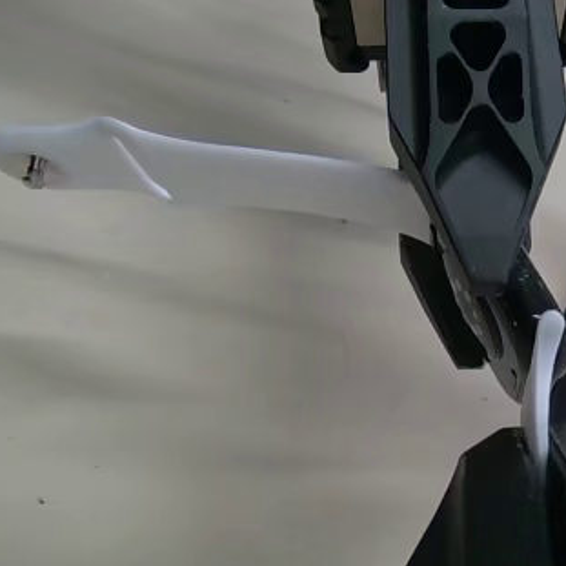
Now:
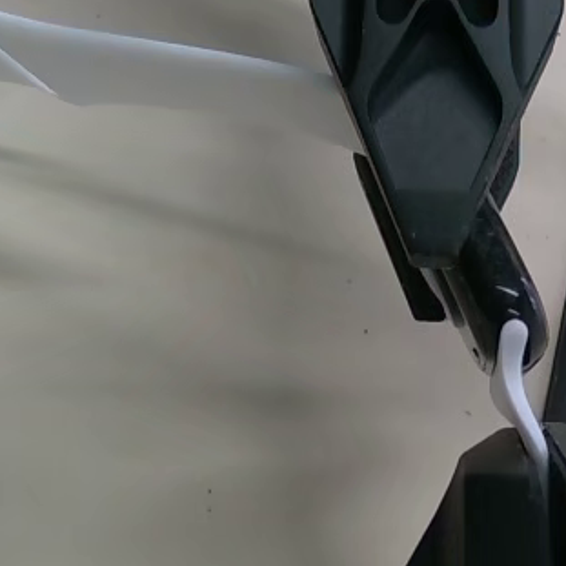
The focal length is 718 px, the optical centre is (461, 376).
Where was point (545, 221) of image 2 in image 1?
hidden
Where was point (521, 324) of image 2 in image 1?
moved
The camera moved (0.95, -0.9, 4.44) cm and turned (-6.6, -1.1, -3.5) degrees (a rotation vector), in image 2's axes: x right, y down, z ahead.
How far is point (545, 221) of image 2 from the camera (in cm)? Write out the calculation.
Match in image 1: hidden, so can't triangulate
Depth by eye ≈ 27.7 cm
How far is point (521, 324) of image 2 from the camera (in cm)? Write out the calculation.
Match in image 1: it moved, so can't triangulate
Depth by eye ≈ 9.0 cm
